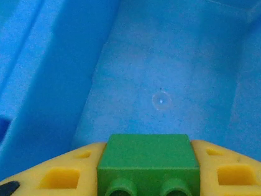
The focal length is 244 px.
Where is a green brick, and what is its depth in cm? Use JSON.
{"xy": [148, 156], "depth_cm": 7.4}
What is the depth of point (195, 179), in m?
0.066
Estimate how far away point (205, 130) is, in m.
0.208
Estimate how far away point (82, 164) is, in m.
0.073
